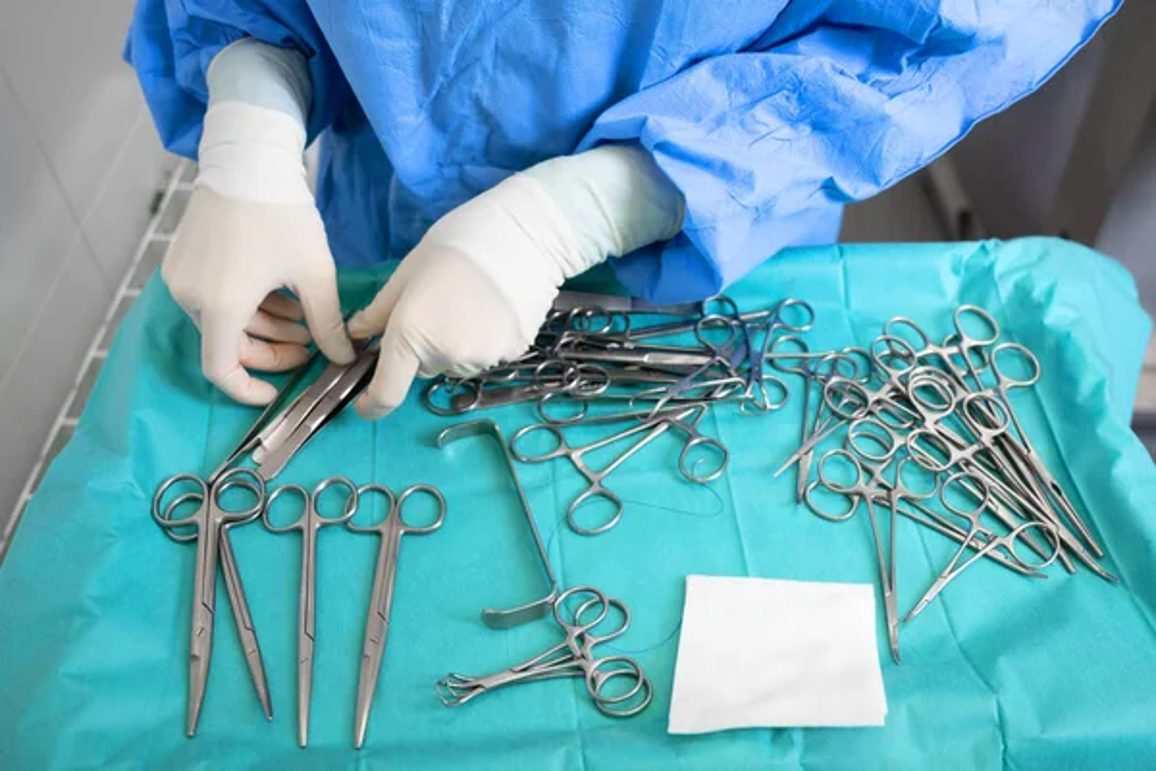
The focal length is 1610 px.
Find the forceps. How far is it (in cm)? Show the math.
Position in the image: (309, 577)
Edges: (301, 744), (318, 484)
Size in pixels = sqrt((318 - 301)^2 + (744 - 484)^2) = 261 px
True size: about 15.7 cm
Distance from the camera = focal length * true size / size in pixels = 1610 * 15.7 / 261 = 96.8 cm
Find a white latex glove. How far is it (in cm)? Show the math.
Position in the image: (253, 234)
Edges: (249, 41), (261, 403)
Size in pixels = sqrt((261 - 249)^2 + (403 - 41)^2) = 362 px
True size: about 23.1 cm
Distance from the camera = focal length * true size / size in pixels = 1610 * 23.1 / 362 = 102.7 cm
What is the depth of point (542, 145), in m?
1.037
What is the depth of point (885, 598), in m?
0.975
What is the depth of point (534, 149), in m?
1.041
